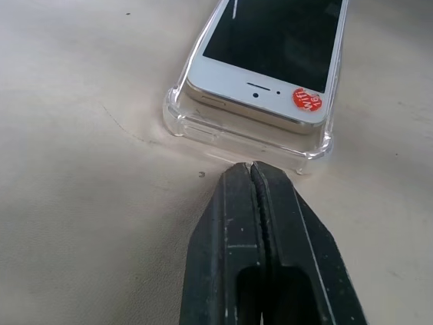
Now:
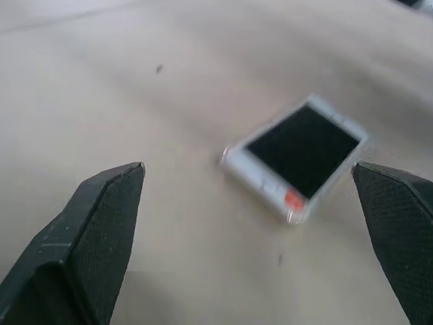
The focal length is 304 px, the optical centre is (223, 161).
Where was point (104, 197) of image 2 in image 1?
on the gripper
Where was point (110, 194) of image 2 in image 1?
on the gripper
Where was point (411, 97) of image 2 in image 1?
out of view
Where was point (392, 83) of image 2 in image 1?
out of view
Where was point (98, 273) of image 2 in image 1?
on the gripper
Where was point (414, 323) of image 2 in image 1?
on the gripper
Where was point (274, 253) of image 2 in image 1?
hidden
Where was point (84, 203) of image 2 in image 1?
on the gripper
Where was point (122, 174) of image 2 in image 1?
on the gripper
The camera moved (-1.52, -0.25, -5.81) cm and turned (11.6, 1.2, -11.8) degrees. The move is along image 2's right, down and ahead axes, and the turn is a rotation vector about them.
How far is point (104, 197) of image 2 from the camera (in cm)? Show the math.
Same point in image 1: it moves with the camera, so can't triangulate
Depth by eye ~ 7.0 cm
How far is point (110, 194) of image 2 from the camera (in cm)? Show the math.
Same point in image 1: it moves with the camera, so can't triangulate
Depth by eye ~ 7.3 cm
